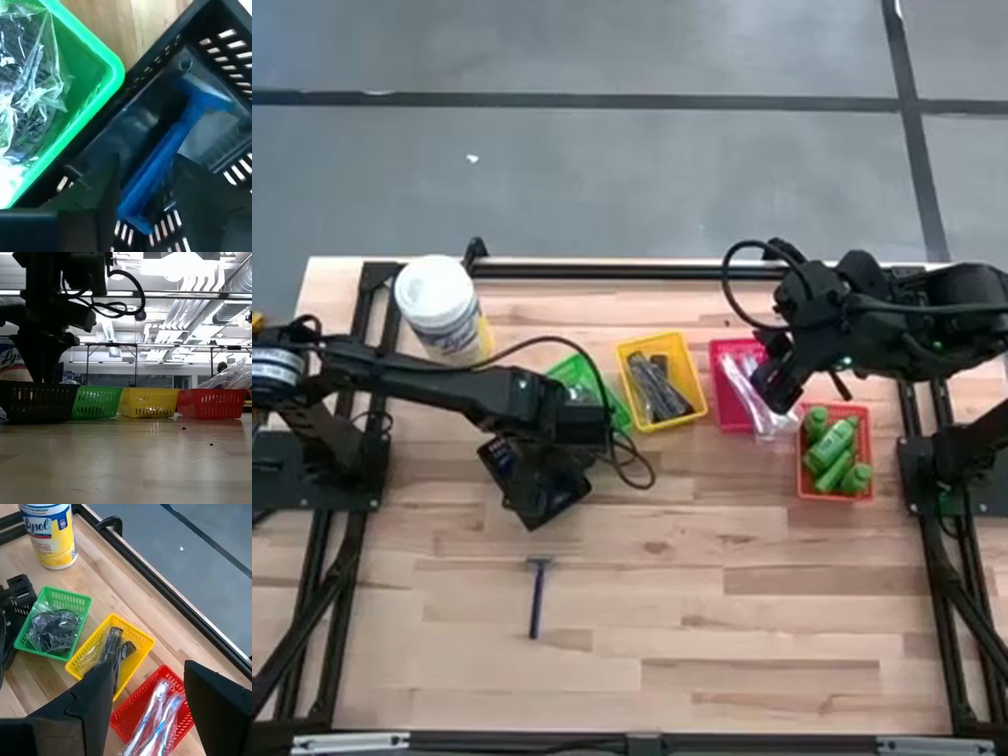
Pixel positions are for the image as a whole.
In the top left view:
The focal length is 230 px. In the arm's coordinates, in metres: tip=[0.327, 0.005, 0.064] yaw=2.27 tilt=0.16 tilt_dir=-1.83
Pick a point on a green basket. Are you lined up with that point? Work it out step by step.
Green basket: at (103, 56)
Going straight down, the gripper lands at: (148, 138)
Error right in the picture: about -0.019 m
Error up in the picture: about 0.051 m
Picture right, in the arm's axes = (cos(yaw), sin(yaw)) = (cos(2.27), sin(2.27)) = (-0.644, 0.765)
Picture up, in the arm's axes = (-sin(yaw), cos(yaw)) = (-0.765, -0.644)
Move = error right * picture right + error up * picture up = -0.019 * (-0.644, 0.765) + 0.051 * (-0.765, -0.644) = (-0.027, -0.047) m
Target = tip + move = (0.327, 0.005) + (-0.027, -0.047) = (0.300, -0.042) m
Distance to move = sqrt((-0.027)^2 + (-0.047)^2) = 0.054 m
Lined up (within 0.02 m)? 0.054 >= 0.02, so no
